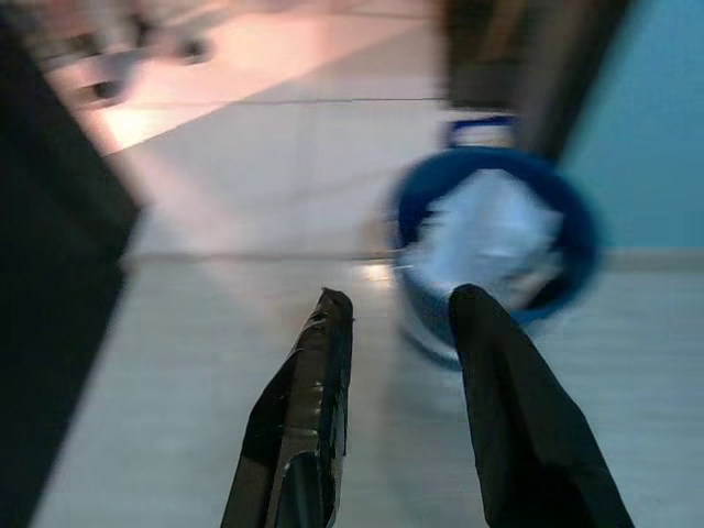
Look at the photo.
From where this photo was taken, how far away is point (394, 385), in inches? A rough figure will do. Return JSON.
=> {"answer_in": 31}
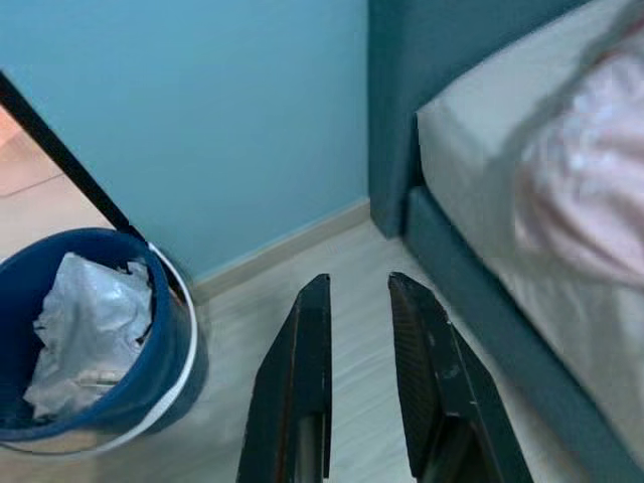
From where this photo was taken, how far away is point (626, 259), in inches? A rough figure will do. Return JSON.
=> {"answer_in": 13}
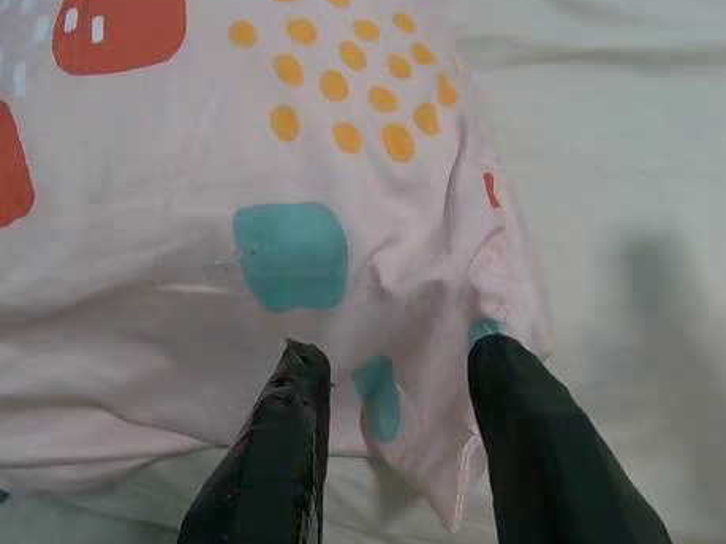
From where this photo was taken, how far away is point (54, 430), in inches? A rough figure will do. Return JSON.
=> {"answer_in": 13}
